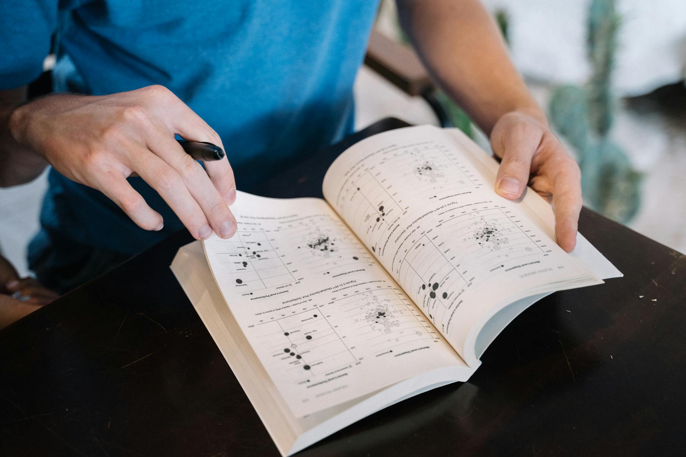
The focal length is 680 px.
[request] What's the distance to the black pen from the camera position (centimeters)? Round it. Reply in plain English.
[reply] The z-distance from the camera to the black pen is 54 cm.
